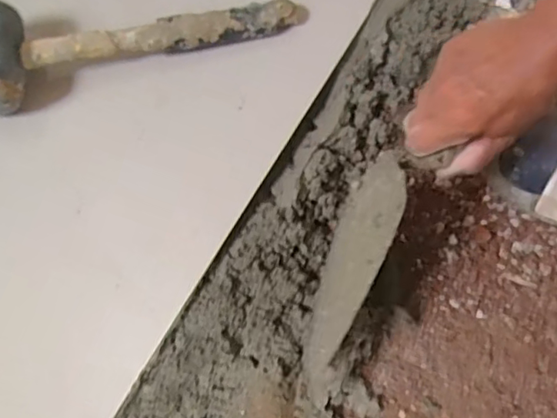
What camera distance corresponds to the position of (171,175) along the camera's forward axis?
19.38 inches

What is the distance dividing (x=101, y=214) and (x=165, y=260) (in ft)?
0.215

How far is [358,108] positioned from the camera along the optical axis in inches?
20.40

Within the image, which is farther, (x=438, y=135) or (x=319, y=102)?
(x=319, y=102)

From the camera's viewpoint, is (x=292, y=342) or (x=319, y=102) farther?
(x=319, y=102)

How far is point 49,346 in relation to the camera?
0.419 m

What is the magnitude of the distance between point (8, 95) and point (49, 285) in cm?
15.8

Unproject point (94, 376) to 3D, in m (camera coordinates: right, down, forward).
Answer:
(-0.137, 0.125, 0.414)

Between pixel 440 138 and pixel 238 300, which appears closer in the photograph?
pixel 440 138

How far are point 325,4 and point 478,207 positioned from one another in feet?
0.833

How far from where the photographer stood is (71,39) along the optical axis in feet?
1.551

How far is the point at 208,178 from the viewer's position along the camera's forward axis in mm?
499

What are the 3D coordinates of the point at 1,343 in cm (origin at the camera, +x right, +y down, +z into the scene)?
(-20.8, 10.1, 41.4)

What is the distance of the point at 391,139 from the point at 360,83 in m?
0.061

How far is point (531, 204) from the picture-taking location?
1.668 ft

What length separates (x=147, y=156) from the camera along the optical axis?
487mm

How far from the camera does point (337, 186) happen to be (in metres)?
0.498

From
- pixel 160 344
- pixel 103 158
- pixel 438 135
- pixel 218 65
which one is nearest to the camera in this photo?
pixel 438 135

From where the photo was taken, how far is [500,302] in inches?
18.96

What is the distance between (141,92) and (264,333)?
23.9cm

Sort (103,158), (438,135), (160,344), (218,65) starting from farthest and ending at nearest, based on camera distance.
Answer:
(218,65) → (103,158) → (160,344) → (438,135)

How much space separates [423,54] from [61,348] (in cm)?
42.0

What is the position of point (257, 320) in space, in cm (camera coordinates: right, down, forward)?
(-1.7, 8.8, 44.1)
